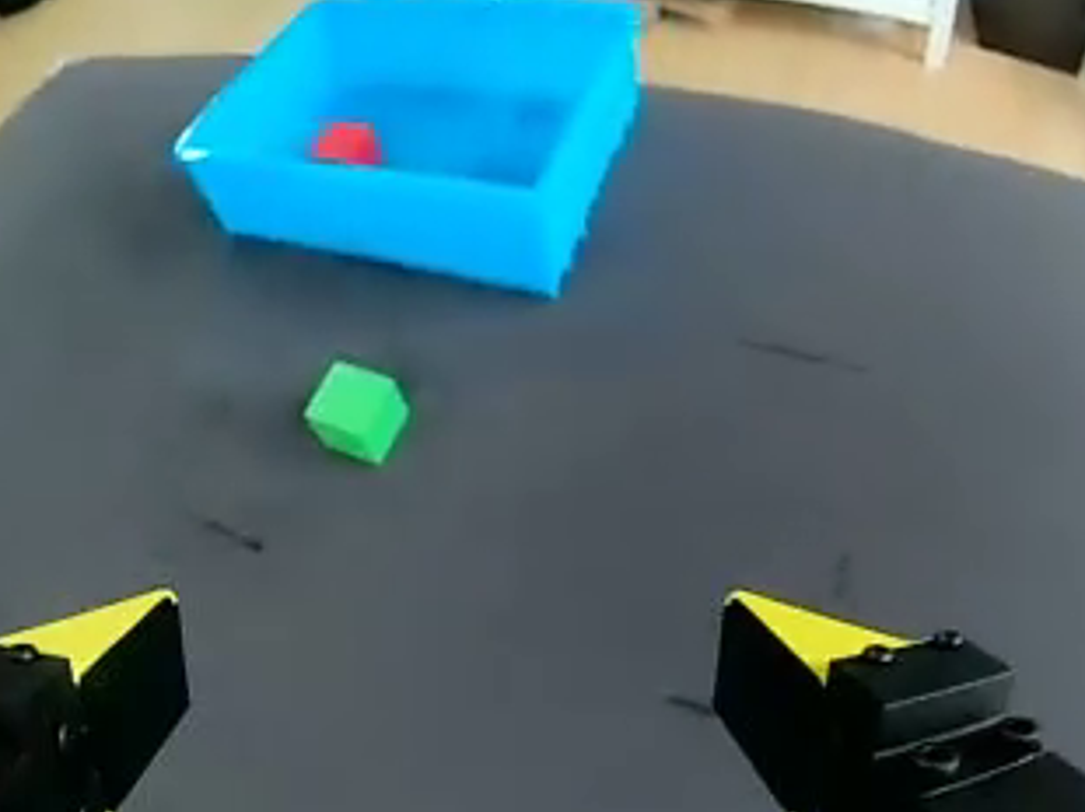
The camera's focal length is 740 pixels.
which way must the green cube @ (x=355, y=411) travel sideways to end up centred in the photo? Right
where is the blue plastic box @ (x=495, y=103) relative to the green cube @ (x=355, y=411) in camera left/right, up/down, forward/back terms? Right 6.4 centimeters, up 18.6 centimeters and forward 14.6 centimeters
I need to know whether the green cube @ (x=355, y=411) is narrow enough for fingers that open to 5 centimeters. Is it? Yes
